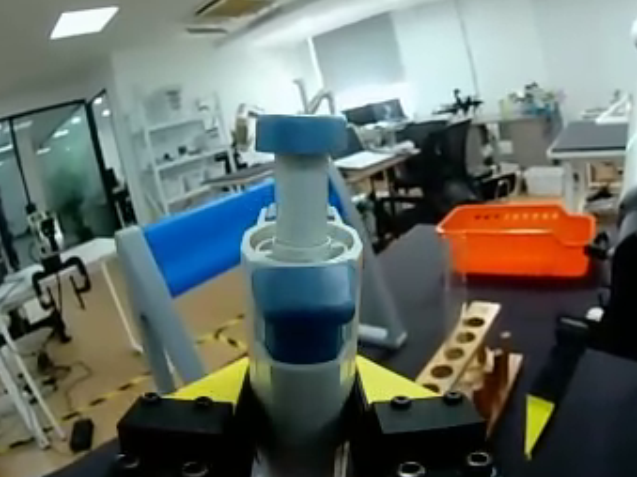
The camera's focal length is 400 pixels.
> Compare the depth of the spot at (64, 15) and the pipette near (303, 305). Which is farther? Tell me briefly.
The spot at (64, 15) is deeper.
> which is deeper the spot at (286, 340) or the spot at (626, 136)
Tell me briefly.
That's the spot at (626, 136).
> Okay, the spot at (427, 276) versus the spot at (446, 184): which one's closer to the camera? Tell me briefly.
The spot at (427, 276) is nearer.
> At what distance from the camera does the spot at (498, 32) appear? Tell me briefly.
I'd say 14.4 ft.
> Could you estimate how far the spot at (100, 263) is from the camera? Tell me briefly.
Somewhere near 5.4 ft.
